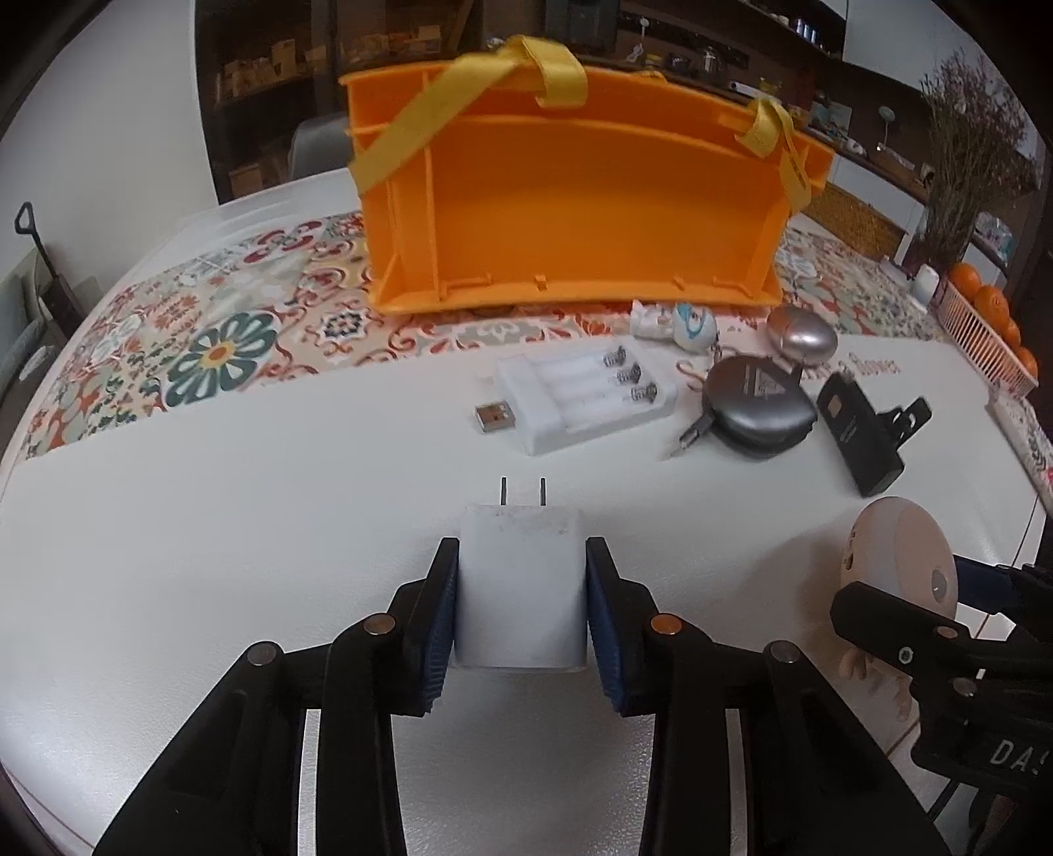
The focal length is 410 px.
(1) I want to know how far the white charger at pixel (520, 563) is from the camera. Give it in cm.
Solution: Roughly 10.7cm.
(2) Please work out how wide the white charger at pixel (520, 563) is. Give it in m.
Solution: Roughly 0.035m.
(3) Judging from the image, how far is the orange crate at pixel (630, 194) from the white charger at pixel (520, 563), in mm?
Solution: Roughly 198mm.
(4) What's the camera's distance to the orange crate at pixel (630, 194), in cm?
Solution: Roughly 18.6cm.
